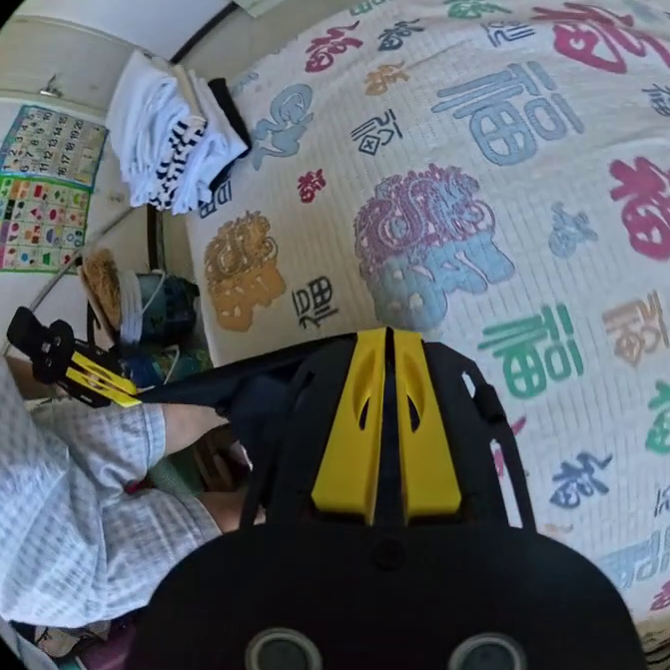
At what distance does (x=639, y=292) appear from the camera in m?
0.173

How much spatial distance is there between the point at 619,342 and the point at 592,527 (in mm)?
241

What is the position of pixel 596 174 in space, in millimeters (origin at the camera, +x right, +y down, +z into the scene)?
(270, -180, 184)

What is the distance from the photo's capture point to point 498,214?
0.815 feet

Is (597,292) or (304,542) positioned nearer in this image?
(304,542)

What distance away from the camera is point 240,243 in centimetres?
44.3

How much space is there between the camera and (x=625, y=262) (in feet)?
0.589

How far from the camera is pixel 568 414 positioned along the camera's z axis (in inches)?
8.75

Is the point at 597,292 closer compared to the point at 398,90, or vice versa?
the point at 597,292

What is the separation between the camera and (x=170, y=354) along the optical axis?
1.130m

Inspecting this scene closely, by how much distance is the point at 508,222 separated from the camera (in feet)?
0.801

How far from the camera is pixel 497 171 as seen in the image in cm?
24.2

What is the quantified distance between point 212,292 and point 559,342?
522 mm

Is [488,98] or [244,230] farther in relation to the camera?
[244,230]

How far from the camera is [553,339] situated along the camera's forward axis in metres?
0.230

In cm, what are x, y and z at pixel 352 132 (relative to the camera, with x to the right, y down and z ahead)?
(1.3, -27.4, 32.5)

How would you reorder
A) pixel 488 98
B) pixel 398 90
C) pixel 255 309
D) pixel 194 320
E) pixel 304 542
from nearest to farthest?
pixel 304 542, pixel 488 98, pixel 398 90, pixel 255 309, pixel 194 320

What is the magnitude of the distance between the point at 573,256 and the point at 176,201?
0.589m

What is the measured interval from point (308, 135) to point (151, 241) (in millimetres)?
1577

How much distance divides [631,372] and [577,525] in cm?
20.5

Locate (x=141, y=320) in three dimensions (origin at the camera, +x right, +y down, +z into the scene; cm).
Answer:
(-79.2, -6.1, 101.4)

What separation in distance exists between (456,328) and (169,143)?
1.589 feet

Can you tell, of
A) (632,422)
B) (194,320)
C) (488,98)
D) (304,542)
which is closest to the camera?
(304,542)
